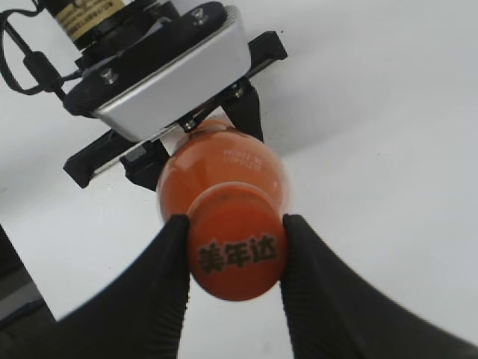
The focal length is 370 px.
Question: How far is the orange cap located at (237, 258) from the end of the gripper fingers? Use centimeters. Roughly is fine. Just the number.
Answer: 2

